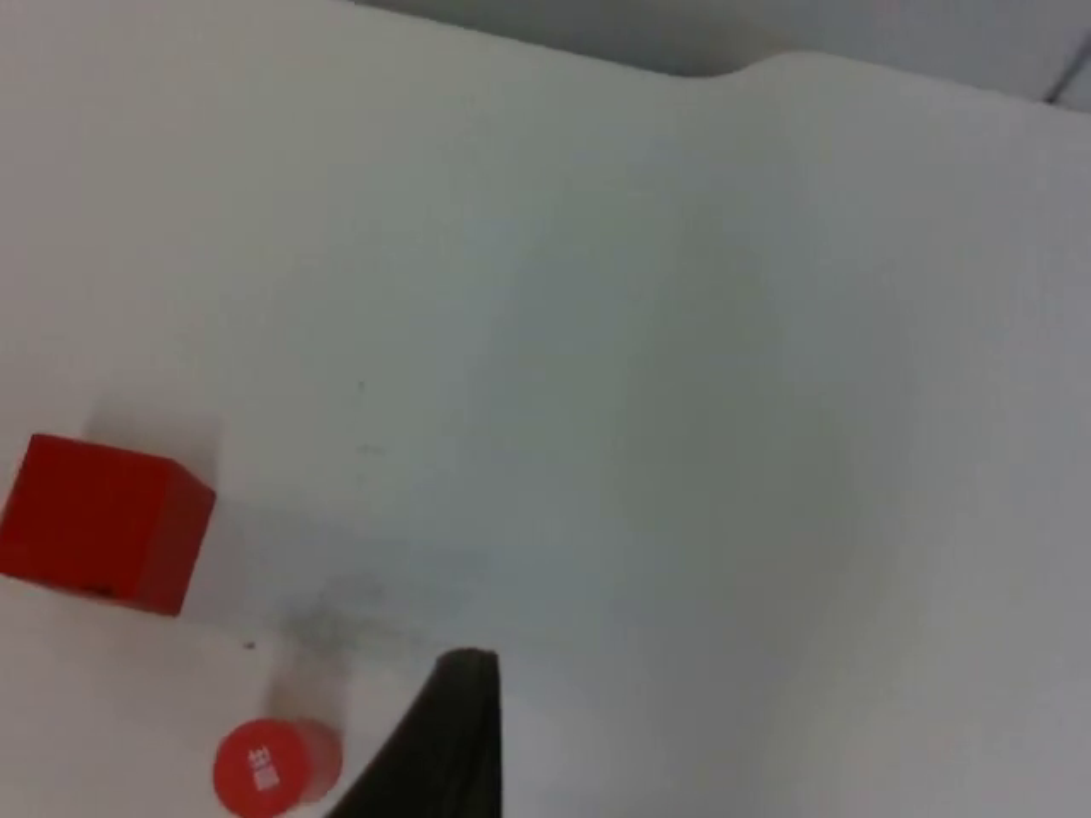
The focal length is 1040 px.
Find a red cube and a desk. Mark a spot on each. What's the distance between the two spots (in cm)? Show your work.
Red cube: at (103, 520), depth ≈ 34.4 cm
Desk: at (682, 341), depth ≈ 42.6 cm
Difference in the image plane ≈ 21.3 cm
Depth difference = 42.6 - 34.4 = 8.2 cm
Distance = sqrt(difference in the image plane^2 + depth difference^2) = sqrt(21.3^2 + 8.2^2) = 22.8 cm
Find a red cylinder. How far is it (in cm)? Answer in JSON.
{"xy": [271, 767], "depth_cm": 31.0}
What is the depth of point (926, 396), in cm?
42.0
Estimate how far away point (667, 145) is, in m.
0.456
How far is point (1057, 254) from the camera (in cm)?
44.3
